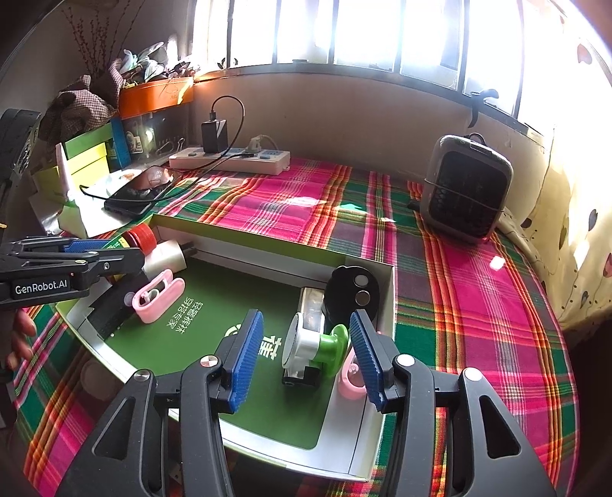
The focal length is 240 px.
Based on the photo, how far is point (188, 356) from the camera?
0.448 ft

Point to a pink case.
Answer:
(157, 296)

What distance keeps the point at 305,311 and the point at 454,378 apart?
0.363ft

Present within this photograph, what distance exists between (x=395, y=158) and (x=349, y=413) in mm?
469

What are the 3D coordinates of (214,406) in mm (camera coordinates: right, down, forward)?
(-30, 50, 64)

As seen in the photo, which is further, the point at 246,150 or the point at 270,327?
the point at 246,150

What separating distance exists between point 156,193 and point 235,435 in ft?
1.114

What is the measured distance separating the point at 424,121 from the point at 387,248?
327mm

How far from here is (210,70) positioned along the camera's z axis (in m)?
0.461

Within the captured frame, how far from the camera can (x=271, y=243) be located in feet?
0.617

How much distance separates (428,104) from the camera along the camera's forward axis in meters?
0.347

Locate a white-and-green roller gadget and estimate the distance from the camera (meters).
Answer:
(312, 346), 0.123 meters

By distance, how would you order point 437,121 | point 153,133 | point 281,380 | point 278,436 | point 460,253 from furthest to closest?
1. point 153,133
2. point 437,121
3. point 460,253
4. point 281,380
5. point 278,436

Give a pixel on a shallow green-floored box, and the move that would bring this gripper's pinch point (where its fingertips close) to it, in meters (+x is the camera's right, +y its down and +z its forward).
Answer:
[388, 302], offset (0.057, -0.005, 0.023)

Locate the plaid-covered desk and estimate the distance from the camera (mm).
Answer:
(459, 306), 186 mm

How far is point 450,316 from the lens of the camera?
0.176 meters

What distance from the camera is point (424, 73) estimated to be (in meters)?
0.323

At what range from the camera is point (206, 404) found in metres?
0.056

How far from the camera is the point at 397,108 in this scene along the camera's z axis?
377 millimetres

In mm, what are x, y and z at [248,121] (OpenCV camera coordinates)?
(-138, -335, 503)

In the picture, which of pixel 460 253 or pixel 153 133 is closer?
pixel 460 253
